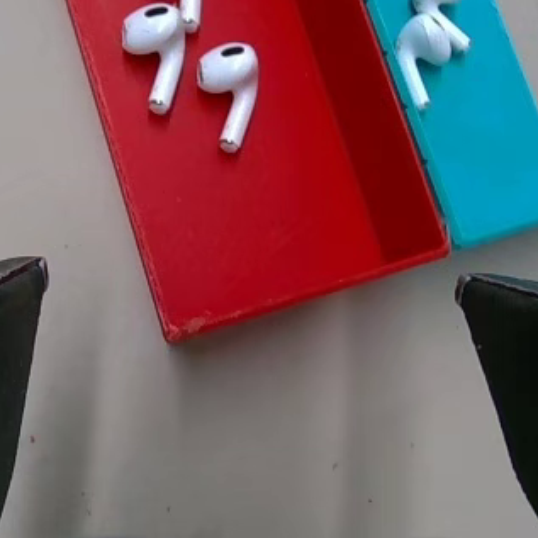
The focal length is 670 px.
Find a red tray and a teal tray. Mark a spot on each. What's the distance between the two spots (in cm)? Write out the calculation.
Red tray: pixel (321, 209), depth ~ 19.8 cm
Teal tray: pixel (482, 138), depth ~ 21.8 cm
Difference in the image plane ~ 6.1 cm
Depth difference = 21.8 - 19.8 = 2.0 cm
Total distance = sqrt(difference in the image plane**2 + depth difference**2) = sqrt(6.1**2 + 2.0**2) = 6.4 cm
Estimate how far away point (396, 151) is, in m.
0.18
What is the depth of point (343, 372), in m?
0.19
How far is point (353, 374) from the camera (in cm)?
19.2
